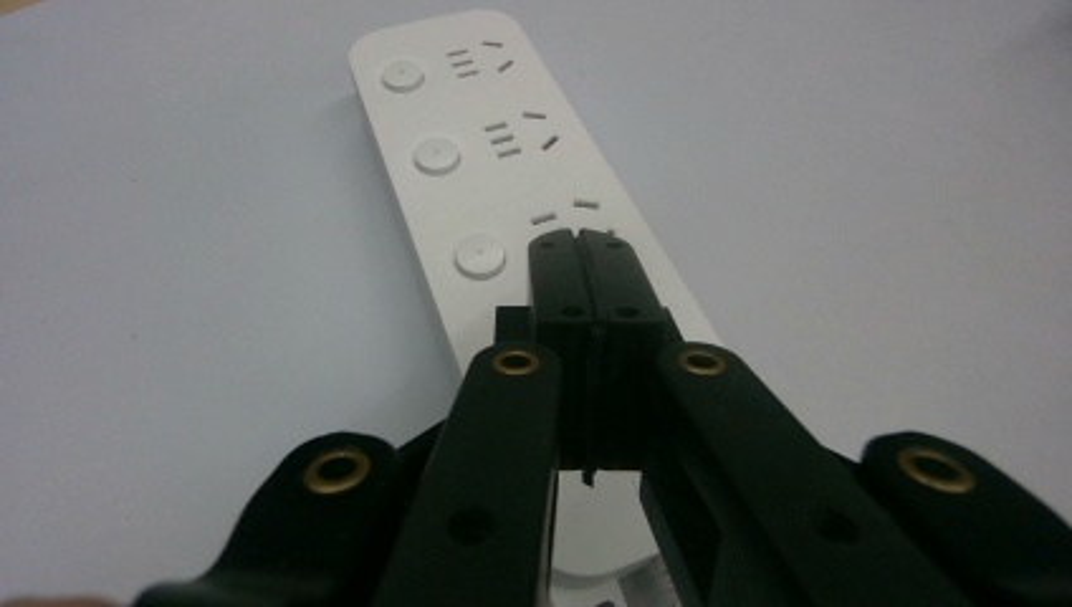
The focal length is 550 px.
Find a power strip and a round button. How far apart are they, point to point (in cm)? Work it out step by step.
Power strip: pixel (499, 153), depth ≈ 18.2 cm
Round button: pixel (481, 256), depth ≈ 15.9 cm
Offset in the image plane ≈ 3.7 cm
Depth offset = 18.2 − 15.9 = 2.3 cm
Total distance = √(offset in the image plane² + depth offset²) = √(3.7² + 2.3²) = 4.4 cm
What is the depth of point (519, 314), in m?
0.098
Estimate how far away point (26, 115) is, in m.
0.226
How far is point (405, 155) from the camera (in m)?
0.182
